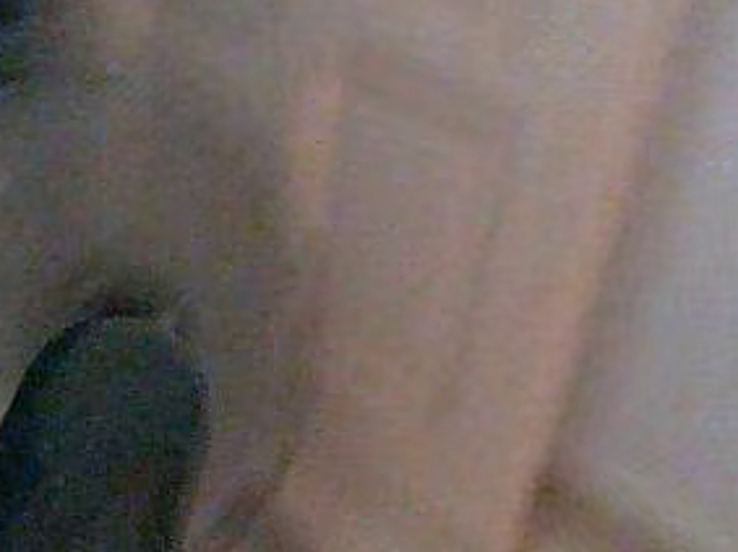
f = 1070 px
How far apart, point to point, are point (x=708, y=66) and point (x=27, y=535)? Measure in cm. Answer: 88.4 cm.
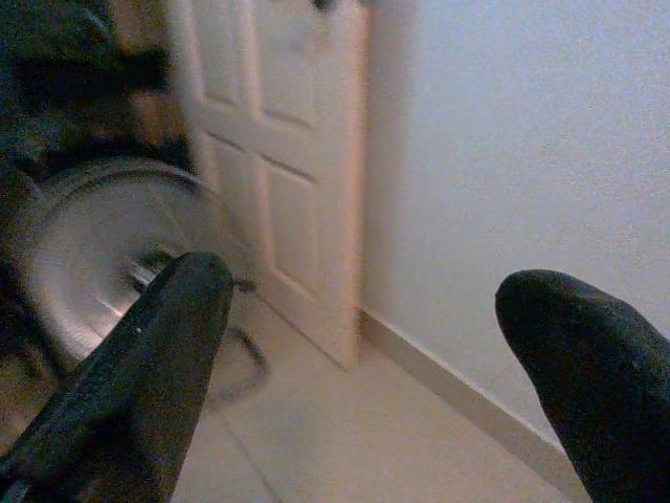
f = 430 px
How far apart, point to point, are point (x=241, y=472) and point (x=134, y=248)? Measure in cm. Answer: 48.9 cm.
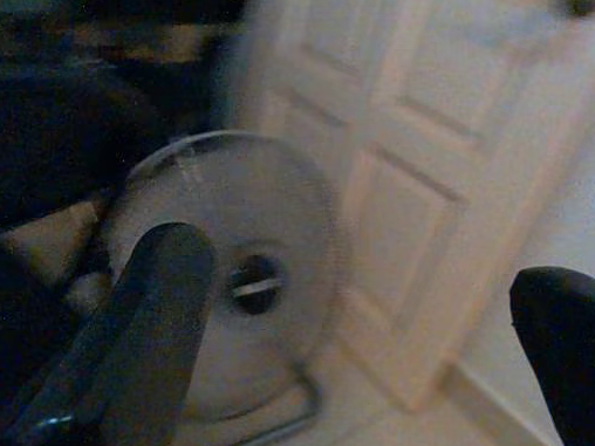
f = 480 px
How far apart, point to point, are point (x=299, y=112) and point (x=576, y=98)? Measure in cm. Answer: 54.4 cm.
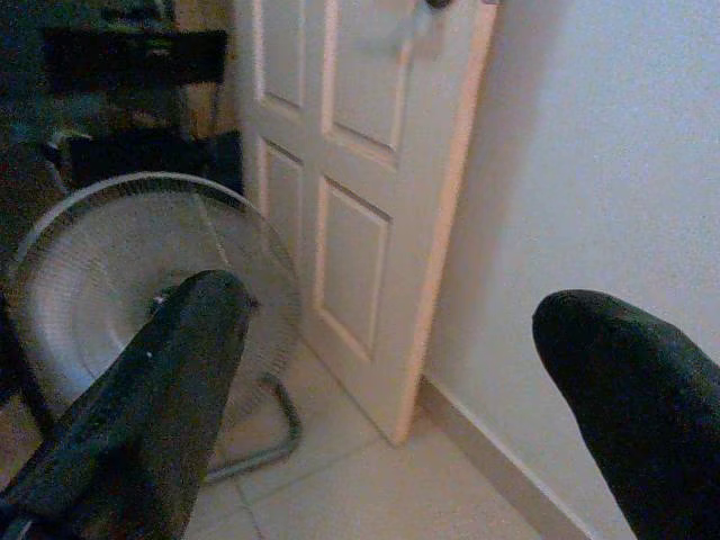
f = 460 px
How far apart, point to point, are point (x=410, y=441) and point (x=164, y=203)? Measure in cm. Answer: 65.0 cm.
